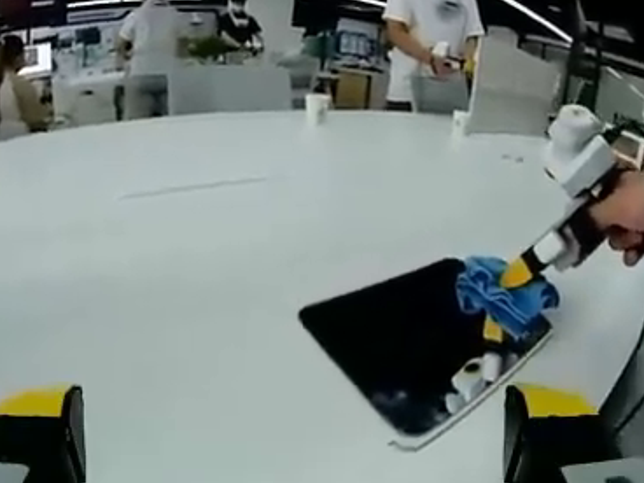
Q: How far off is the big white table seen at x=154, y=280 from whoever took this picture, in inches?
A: 14.3 inches
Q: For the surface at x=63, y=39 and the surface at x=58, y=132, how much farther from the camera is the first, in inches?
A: 115.1 inches
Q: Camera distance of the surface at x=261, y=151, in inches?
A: 32.1 inches
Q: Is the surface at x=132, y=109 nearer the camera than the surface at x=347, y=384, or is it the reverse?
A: the surface at x=347, y=384
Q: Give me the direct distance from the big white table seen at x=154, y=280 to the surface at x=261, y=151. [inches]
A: 20.4 inches
